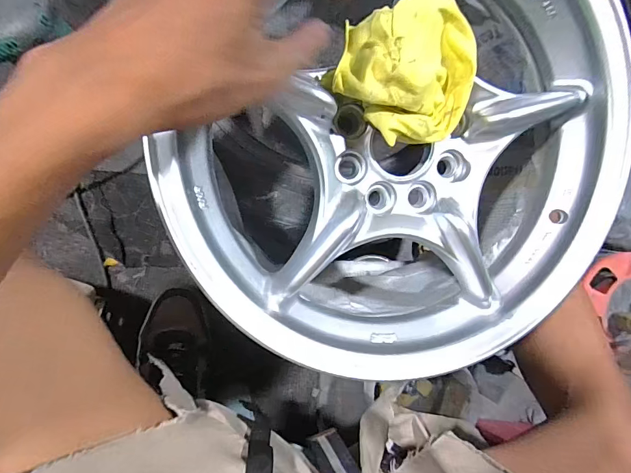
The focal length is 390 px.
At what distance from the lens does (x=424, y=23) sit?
11.80 inches

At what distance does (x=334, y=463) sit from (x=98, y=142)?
377 mm

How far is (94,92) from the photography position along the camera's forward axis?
15.1cm

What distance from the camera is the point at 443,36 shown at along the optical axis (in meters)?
0.316

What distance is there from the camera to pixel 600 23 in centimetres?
33.3

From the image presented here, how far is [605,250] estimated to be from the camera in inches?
26.89

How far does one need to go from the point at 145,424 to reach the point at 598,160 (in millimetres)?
456

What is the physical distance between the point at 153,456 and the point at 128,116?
0.823 ft

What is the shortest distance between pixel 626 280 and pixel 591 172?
15.21 inches

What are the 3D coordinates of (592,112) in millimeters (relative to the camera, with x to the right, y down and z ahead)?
(250, -112, 359)

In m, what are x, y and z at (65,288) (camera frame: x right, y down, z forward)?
(-0.172, 0.036, 0.260)

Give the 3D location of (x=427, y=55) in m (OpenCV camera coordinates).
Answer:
(0.086, -0.138, 0.303)

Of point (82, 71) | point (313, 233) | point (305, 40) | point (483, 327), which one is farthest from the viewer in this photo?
point (483, 327)

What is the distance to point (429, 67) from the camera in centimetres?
30.0

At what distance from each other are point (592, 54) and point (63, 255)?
0.700m

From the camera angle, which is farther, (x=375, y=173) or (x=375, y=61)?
(x=375, y=173)

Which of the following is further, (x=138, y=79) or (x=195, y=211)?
(x=195, y=211)

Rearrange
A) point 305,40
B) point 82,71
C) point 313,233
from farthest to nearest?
point 313,233, point 305,40, point 82,71

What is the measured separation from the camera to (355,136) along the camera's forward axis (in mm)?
336

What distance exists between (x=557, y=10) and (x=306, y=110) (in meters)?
0.241

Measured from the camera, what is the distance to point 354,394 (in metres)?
0.638

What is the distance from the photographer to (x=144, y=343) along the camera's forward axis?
1.817 feet

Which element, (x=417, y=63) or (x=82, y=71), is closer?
(x=82, y=71)
